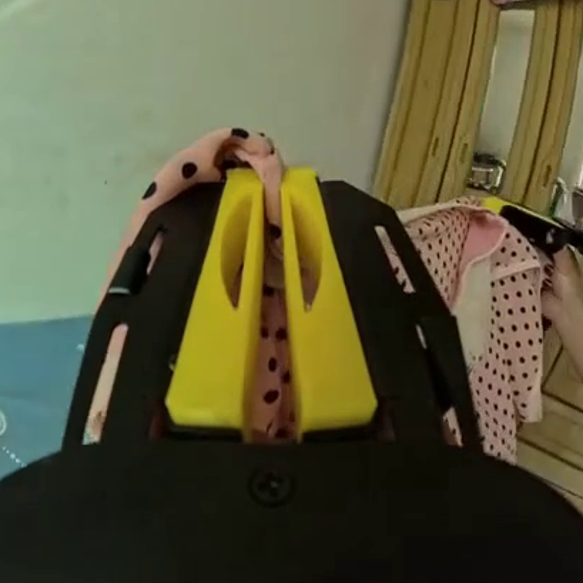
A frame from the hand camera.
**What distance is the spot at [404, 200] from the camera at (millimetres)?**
The spot at [404, 200] sits about 2073 millimetres away.

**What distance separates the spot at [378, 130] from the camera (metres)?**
About 2.105 metres from the camera.

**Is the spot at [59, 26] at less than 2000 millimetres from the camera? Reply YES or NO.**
YES

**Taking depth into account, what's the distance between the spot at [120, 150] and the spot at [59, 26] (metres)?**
Roughly 0.426 metres in a straight line.

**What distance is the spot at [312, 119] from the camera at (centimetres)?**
That's 168.3 centimetres.

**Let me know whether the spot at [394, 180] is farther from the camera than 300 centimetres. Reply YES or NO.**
NO

